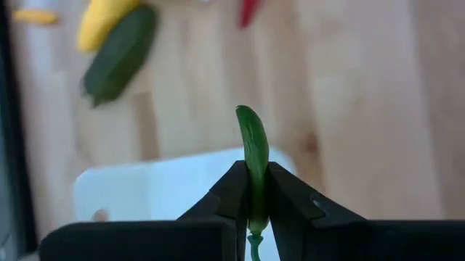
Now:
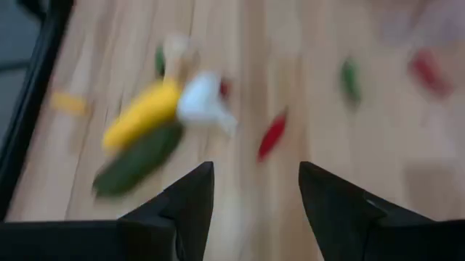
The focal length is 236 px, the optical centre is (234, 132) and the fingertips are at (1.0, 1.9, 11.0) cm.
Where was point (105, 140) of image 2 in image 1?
[80, 41]
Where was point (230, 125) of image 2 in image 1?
out of view
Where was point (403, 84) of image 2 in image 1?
out of view
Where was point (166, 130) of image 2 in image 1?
[139, 14]
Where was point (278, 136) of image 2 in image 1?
out of view
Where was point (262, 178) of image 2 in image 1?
[248, 48]
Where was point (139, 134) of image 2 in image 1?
[113, 27]
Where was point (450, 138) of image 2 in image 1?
out of view
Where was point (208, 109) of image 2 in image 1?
out of view
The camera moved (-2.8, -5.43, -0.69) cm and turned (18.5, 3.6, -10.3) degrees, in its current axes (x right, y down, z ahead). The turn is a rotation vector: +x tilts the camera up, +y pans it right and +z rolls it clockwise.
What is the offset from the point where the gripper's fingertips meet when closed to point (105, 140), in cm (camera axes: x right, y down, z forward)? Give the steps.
Match in image 1: (80, 41)
Lens distortion: small
Corrected for the turn = (80, 41) rotated by (-18.5, -3.6, 10.3) degrees = (84, 94)
Parallax in y = 94 - 140 = -46 px
Pixels from centre = 94 - 132 = -38 px
Depth = (focal length · move down - pixels from centre · move ahead) / parallax = (236 · (-5.43) - (-38) · (-0.69)) / (-46) = (-1281.48 - 26.22) / (-46) = -1307.7 / (-46) = 28.4 cm
Right of the camera = (x - centre x) · depth / focal length = (105 - 234) · 28.4 / 236 = -15.5 cm
Down from the camera = (y - centre y) · depth / focal length = (140 - 132) · 28.4 / 236 = 1.0 cm
From the fingertips = (right, down, depth) - fingertips = (-15.5, 1.0, 28.4) - (1.0, 1.9, 11.0) = (-16.5, -0.9, 17.4) cm
Between the fingers? no
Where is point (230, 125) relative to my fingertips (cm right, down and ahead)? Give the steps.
Match in image 1: out of view, so can't triangulate
Depth by eye ≈ 28.4 cm
Right of the camera = (x - centre x) · depth / focal length = (230 - 234) · 28.4 / 236 = -0.5 cm
Down from the camera = (y - centre y) · depth / focal length = (125 - 132) · 28.4 / 236 = -0.8 cm
From the fingertips = (right, down, depth) - fingertips = (-0.5, -0.8, 28.4) - (1.0, 1.9, 11.0) = (-1.5, -2.7, 17.4) cm
Between the fingers? no
